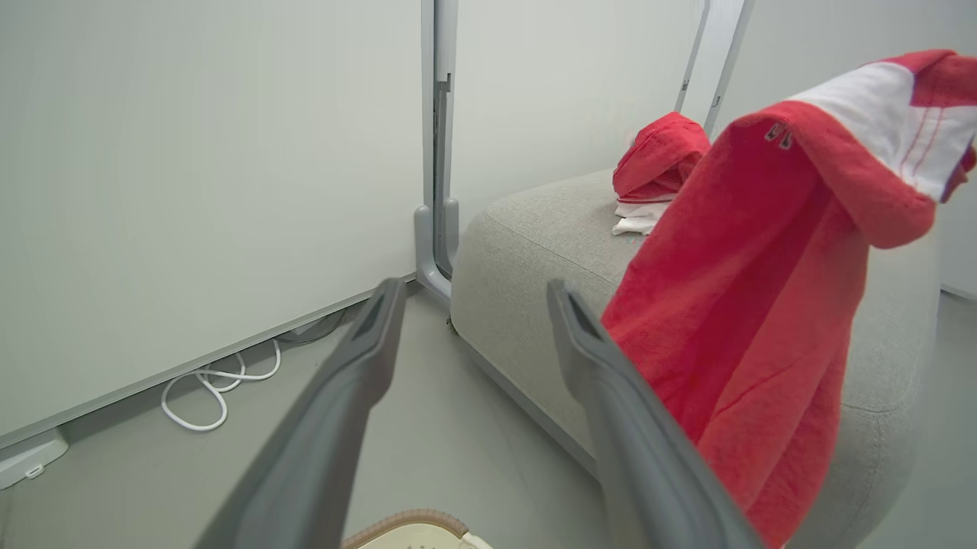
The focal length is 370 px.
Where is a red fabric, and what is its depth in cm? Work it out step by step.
Position in the image: (656, 165)
Edge pixels: (628, 202), (689, 120)
Size in pixels = √((689 - 628)² + (202 - 120)²) = 102 px
Real size ≈ 11.6 cm
Distance from the camera = focal length × real size / size in pixels = 370 × 11.6 / 102 = 42.1 cm
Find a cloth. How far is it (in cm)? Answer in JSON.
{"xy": [826, 174], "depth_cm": 13.7}
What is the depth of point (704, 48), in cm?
126.9
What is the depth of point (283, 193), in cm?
59.3
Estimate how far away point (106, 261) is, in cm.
46.8
